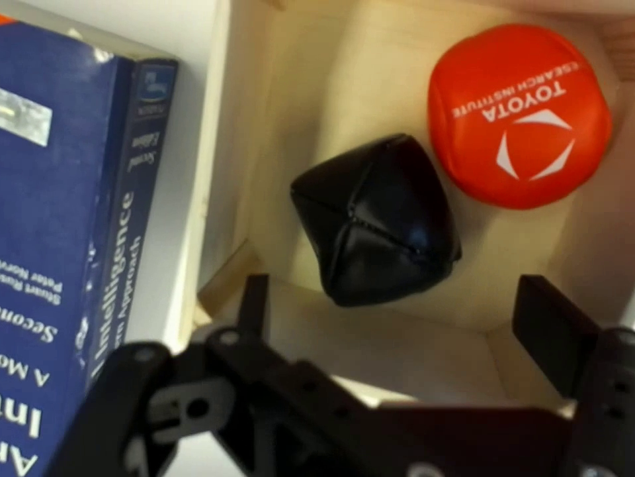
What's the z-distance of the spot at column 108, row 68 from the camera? Approx. 0.155 metres
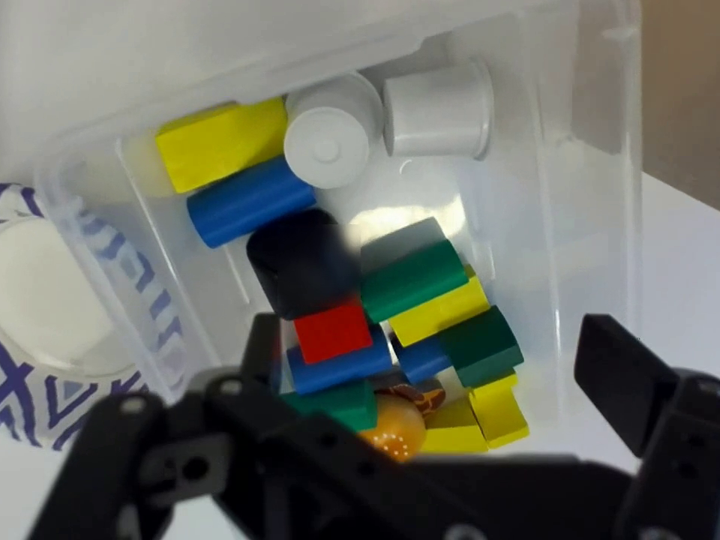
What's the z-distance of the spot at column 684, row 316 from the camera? Approx. 0.403 metres
